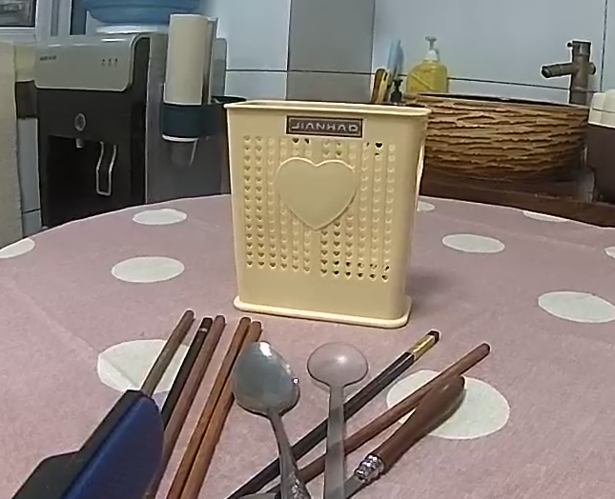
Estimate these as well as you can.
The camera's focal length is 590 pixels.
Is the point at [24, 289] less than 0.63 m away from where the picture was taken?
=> Yes.
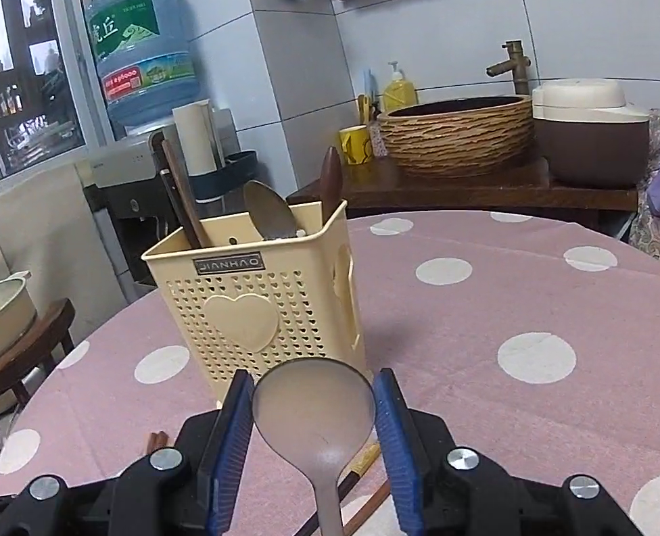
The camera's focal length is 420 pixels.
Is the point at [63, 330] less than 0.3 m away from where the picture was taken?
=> No.
